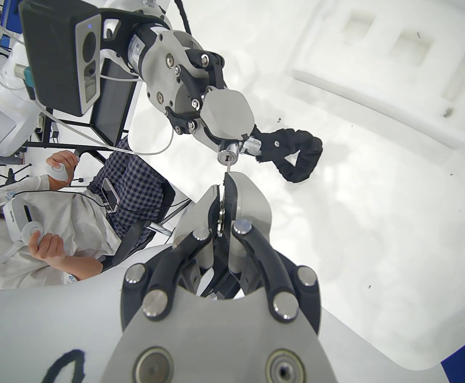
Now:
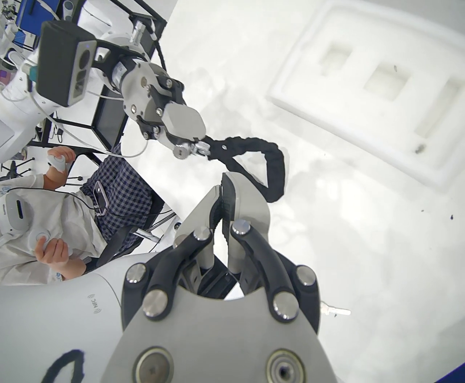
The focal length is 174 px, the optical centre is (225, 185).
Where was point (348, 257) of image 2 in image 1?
[381, 227]
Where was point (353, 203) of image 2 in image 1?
[383, 172]
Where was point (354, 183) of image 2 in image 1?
[383, 152]
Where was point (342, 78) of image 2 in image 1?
[366, 46]
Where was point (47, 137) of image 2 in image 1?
[47, 137]
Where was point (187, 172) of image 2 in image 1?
[203, 158]
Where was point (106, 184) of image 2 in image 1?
[114, 180]
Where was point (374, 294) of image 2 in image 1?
[408, 260]
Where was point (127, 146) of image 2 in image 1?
[135, 138]
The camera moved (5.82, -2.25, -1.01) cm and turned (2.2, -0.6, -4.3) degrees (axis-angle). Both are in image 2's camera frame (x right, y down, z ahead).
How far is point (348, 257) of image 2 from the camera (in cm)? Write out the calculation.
Match in image 1: (381, 227)
Lens distortion: too large to triangulate
Estimated depth: about 30.2 cm
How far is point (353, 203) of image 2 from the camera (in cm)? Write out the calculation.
Match in image 1: (383, 172)
Lens distortion: too large to triangulate
Estimated depth: about 29.7 cm
